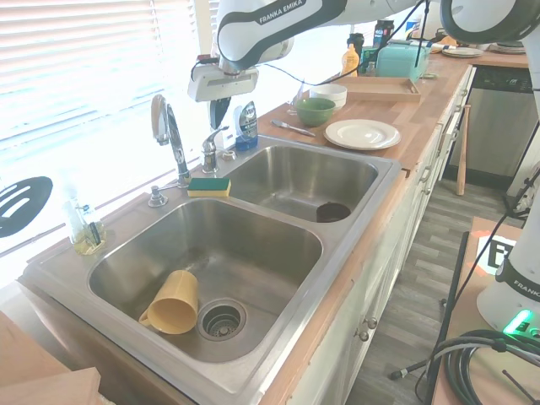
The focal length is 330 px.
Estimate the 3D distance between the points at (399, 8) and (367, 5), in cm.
5.2
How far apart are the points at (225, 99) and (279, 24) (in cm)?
31.0
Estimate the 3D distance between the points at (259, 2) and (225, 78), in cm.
18.4
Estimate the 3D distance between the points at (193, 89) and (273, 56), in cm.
19.9
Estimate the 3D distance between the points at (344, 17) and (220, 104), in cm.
39.0
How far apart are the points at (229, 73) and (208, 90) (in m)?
0.063
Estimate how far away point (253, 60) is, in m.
0.625
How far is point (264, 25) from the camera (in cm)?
58.2
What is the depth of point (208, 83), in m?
0.765
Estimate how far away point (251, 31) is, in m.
0.594
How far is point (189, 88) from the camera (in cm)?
76.1
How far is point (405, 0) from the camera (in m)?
0.521
